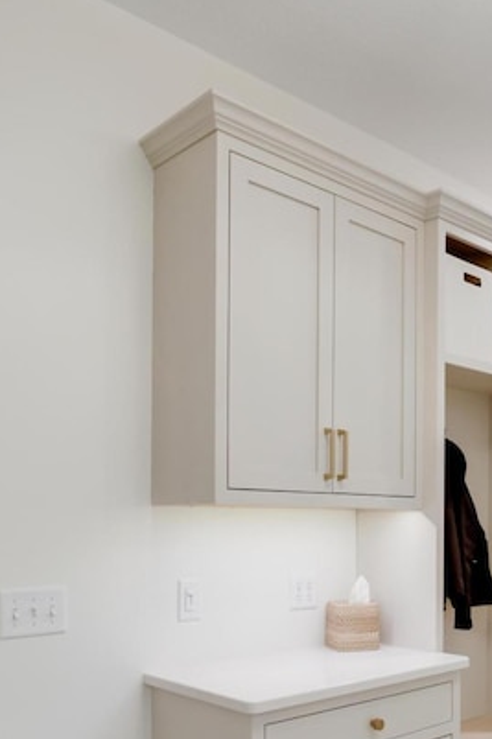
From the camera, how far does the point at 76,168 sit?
230cm

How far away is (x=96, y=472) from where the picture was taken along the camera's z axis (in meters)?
2.16

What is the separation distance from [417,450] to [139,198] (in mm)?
1140

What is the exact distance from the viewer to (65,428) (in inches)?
83.8

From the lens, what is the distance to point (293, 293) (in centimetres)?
229

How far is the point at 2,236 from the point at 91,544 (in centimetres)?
81

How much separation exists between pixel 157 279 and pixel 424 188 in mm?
1455

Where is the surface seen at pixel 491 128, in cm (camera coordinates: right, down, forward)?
(92, -86, 298)

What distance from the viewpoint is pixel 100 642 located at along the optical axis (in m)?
2.08

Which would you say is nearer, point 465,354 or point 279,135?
point 279,135

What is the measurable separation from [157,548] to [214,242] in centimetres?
86

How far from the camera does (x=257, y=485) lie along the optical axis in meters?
2.09

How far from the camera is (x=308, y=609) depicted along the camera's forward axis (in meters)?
2.53

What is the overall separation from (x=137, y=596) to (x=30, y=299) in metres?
0.83

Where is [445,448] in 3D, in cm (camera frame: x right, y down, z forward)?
(70, 28, 264)

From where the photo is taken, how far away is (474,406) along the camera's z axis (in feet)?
10.6

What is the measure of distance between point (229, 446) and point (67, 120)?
3.19ft

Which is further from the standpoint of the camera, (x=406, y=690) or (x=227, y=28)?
(x=227, y=28)

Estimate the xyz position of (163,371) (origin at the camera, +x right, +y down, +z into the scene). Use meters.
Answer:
(-0.22, 0.02, 2.28)

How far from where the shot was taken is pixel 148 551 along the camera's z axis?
2.21m

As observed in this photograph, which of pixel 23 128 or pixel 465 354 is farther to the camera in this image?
pixel 465 354
